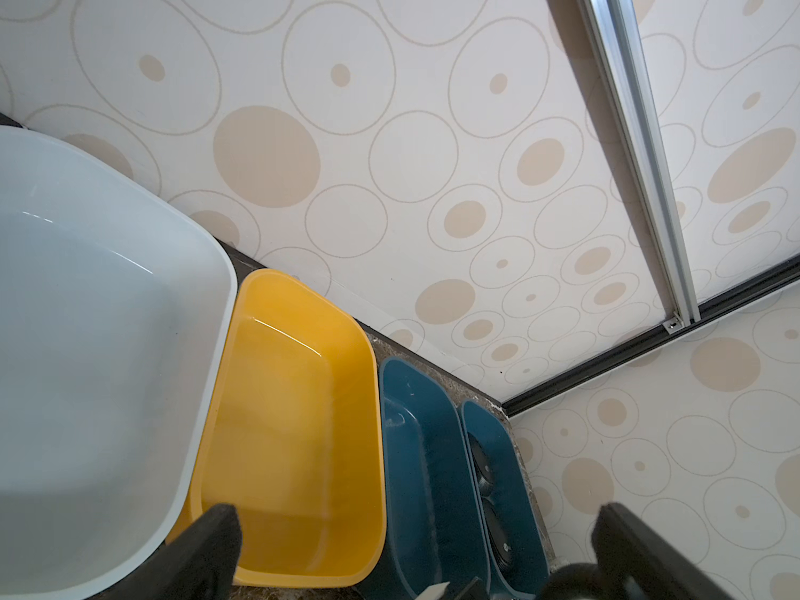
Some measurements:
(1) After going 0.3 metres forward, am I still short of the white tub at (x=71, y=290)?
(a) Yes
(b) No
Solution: b
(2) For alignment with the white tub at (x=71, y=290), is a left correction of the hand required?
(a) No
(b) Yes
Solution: b
